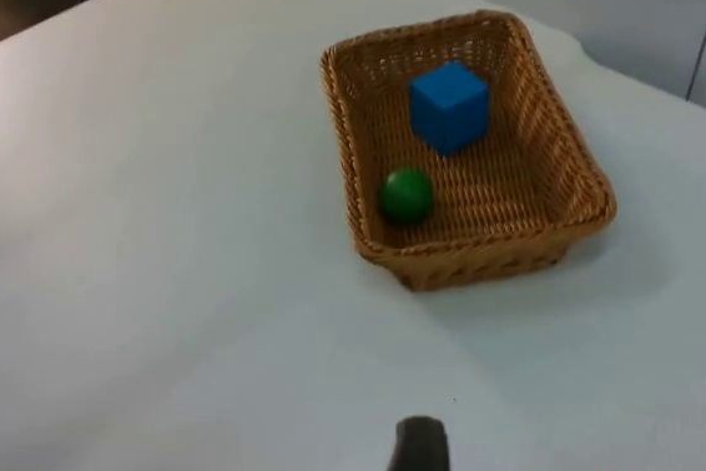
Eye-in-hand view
Question: Considering only width, is the basket @ (475,262) too wide to pass between fingers opened to 20 inches? Answer yes or no.
Answer: no

Question: left or right: which way must the basket @ (475,262) shift to be centred horizontally in the frame?
Answer: left

